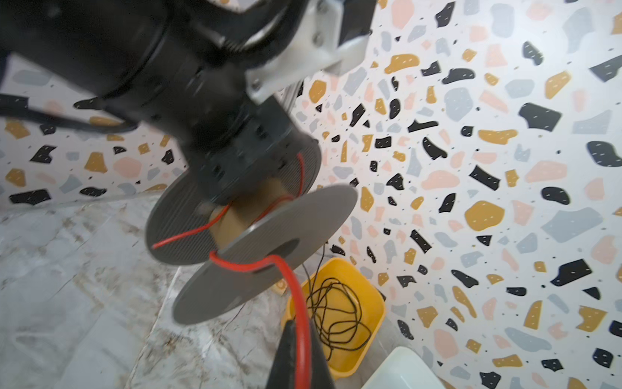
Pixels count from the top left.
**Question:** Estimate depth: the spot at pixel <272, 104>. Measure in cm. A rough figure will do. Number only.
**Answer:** 14

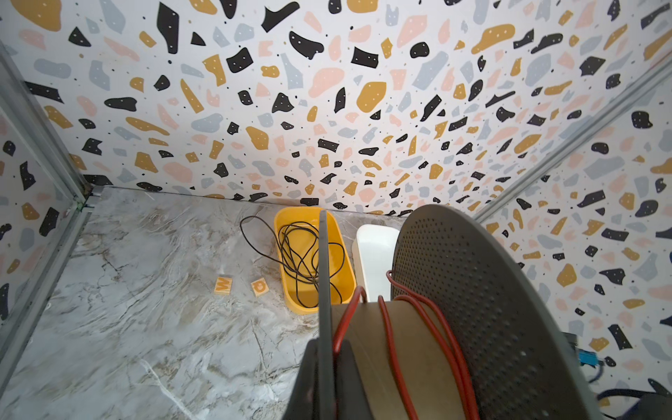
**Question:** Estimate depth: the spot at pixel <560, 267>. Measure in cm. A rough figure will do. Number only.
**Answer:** 69

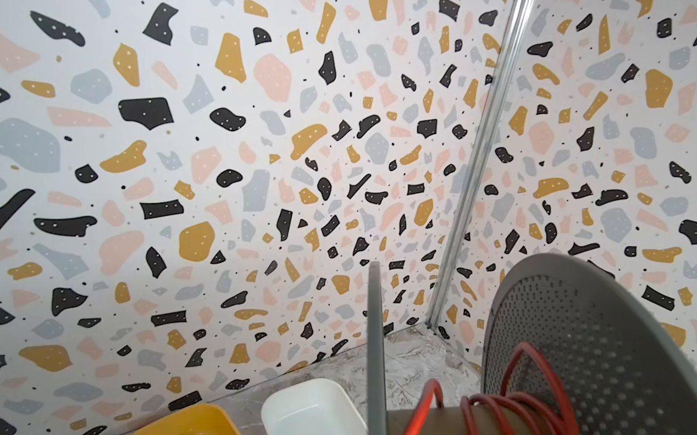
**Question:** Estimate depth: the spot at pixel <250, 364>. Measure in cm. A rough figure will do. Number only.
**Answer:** 77

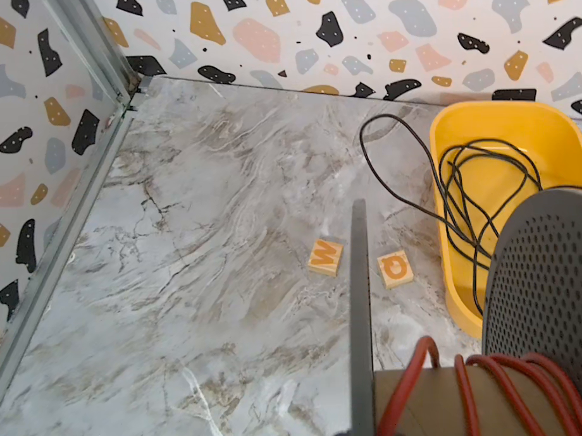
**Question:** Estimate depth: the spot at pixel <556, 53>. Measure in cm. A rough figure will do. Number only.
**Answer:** 45

